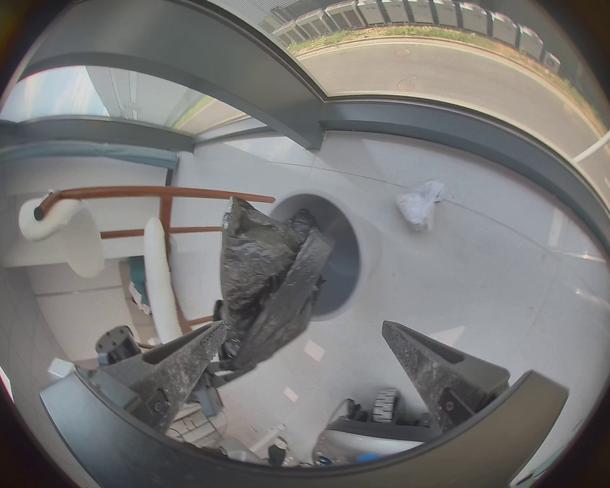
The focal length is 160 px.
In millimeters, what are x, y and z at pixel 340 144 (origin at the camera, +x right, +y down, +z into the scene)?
(113, -306, 457)

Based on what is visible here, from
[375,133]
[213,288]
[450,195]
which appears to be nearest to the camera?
[450,195]

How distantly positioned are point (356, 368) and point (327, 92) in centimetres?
87.8

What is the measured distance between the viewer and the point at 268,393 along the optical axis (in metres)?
0.788

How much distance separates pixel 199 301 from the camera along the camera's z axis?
130.5cm

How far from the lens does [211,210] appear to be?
1.001 meters

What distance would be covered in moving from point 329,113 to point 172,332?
2.204ft

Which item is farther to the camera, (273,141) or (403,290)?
(273,141)

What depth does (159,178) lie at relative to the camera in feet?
5.630

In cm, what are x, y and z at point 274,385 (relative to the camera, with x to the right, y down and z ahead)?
(-16.1, 79.7, 74.1)

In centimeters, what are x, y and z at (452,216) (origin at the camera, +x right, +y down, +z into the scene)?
(34.9, -6.3, 30.2)

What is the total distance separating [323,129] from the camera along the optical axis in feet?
1.519

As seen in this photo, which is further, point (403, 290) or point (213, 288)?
point (213, 288)

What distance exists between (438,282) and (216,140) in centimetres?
139.0

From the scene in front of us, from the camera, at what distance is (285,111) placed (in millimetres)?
340

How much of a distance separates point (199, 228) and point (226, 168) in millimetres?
412

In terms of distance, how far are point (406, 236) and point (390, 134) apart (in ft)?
0.915

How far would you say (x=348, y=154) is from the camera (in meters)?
0.446

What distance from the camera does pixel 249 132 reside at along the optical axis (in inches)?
26.76

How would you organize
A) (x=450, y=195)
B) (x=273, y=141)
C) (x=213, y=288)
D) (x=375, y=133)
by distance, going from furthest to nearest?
(x=213, y=288) > (x=273, y=141) > (x=375, y=133) > (x=450, y=195)

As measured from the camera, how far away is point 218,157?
933 mm

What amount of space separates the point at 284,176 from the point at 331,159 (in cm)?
19.7
